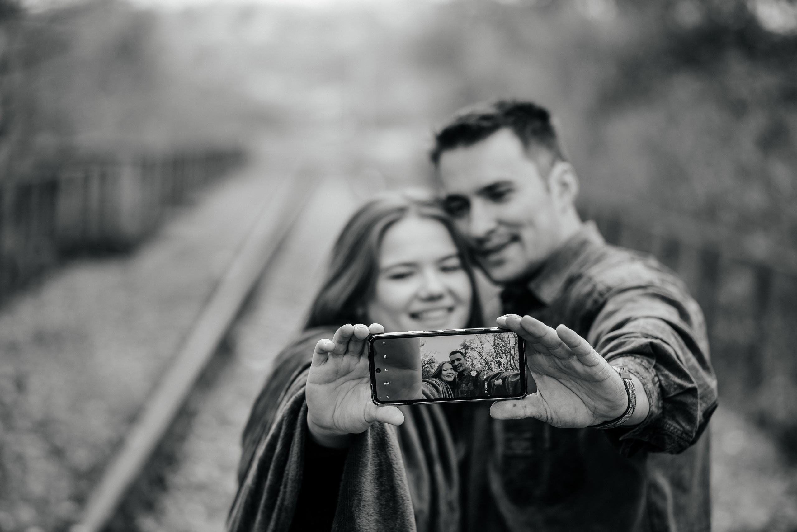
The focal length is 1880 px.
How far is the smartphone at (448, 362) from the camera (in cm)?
200.8
